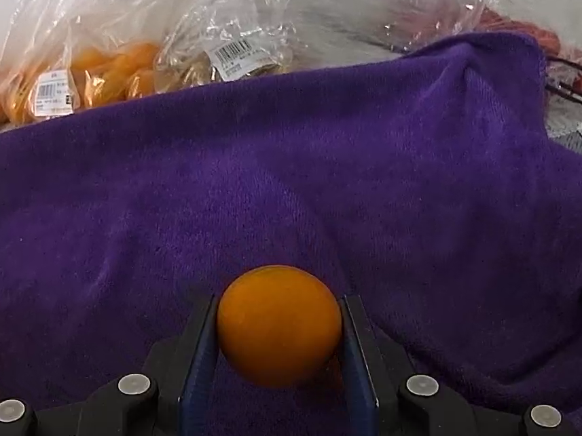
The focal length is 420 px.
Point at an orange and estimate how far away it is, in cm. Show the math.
Location: (279, 326)
Endpoints: (216, 326), (342, 326)
Size in pixels = 342 - 216 = 126 px
True size: about 3.2 cm
Distance = focal length * true size / size in pixels = 420 * 3.2 / 126 = 10.7 cm
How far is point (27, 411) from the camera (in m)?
0.063
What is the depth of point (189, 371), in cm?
8.1
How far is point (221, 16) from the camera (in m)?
0.248
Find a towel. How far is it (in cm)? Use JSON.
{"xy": [271, 172], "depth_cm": 21.3}
